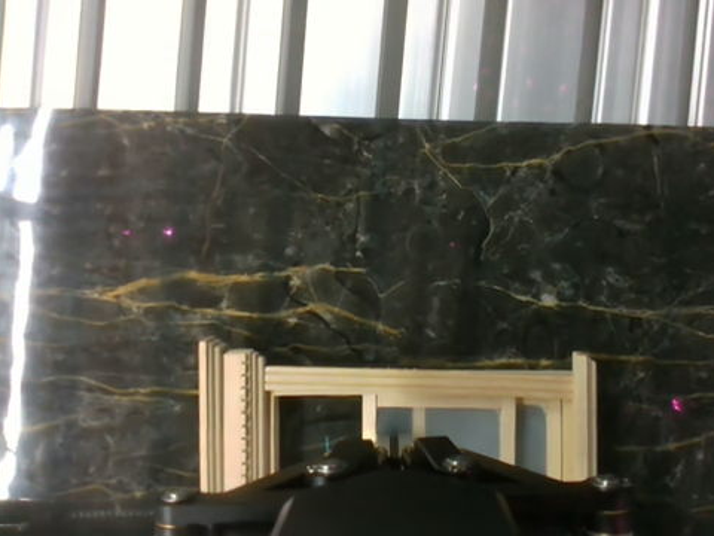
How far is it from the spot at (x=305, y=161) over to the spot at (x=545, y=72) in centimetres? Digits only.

10.3

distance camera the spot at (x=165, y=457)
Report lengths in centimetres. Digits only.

27.7

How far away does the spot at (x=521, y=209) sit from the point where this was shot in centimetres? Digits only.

26.6

